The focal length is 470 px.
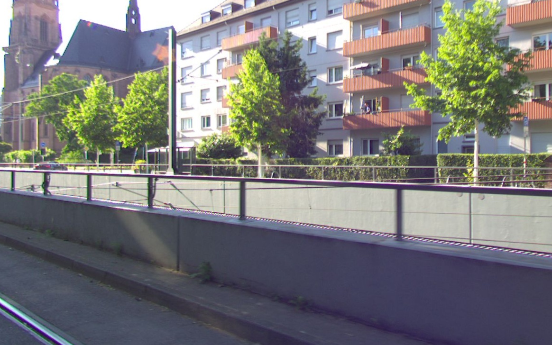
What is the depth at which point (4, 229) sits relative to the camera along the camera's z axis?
1011 centimetres

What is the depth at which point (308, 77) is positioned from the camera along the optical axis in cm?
4110

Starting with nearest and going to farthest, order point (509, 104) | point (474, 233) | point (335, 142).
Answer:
1. point (474, 233)
2. point (509, 104)
3. point (335, 142)

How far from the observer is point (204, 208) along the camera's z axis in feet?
64.0

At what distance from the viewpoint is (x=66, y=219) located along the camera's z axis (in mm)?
8313

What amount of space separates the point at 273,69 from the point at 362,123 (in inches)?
311

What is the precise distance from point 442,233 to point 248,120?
21.4m

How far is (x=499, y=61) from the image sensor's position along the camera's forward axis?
21.1 metres

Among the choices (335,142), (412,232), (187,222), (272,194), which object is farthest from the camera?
(335,142)

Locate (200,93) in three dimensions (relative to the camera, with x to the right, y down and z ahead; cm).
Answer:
(-817, -860, 5334)

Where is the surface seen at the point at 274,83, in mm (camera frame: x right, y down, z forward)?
(-54, -5878, 32070)

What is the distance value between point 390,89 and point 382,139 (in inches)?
146

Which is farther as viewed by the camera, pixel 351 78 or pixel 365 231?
pixel 351 78

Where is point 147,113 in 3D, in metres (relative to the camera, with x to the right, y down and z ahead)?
(-10.82, -4.89, 41.86)

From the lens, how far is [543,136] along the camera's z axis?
26758 mm

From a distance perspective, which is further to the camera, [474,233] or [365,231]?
[365,231]

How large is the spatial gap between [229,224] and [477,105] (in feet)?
38.5

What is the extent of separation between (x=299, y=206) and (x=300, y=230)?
74 centimetres

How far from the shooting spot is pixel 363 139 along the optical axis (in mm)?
36797

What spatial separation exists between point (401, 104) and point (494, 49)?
13692 millimetres

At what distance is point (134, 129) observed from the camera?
40.7 metres

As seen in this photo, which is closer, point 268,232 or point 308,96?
point 268,232

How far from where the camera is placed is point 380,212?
13.1 metres
